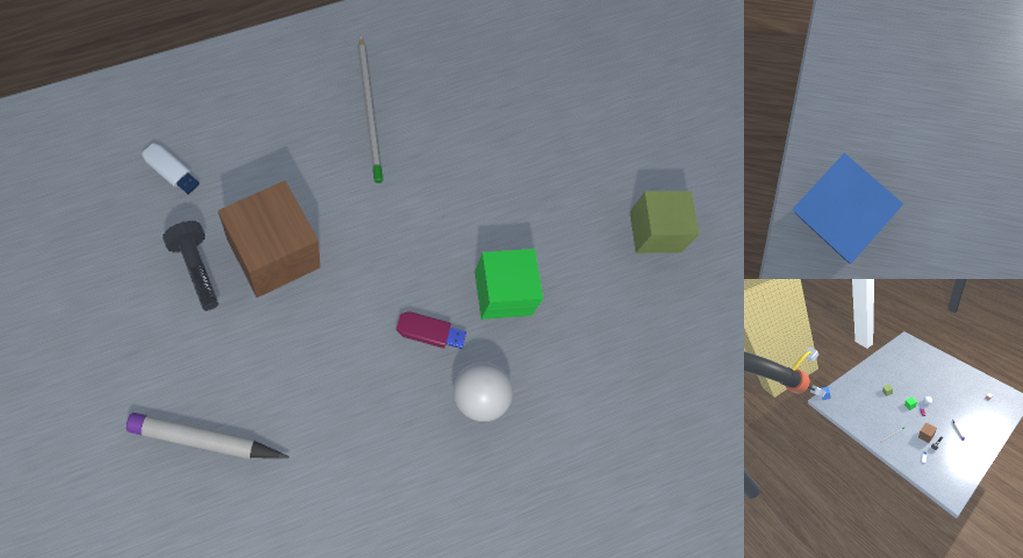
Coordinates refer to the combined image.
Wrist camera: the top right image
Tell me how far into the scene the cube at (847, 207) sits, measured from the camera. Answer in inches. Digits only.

7.9

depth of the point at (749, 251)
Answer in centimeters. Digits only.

92.6

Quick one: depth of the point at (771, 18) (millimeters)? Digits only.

1102

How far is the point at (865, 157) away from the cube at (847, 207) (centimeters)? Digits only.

5.4

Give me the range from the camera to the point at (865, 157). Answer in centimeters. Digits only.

25.0

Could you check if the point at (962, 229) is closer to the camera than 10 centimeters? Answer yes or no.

No.

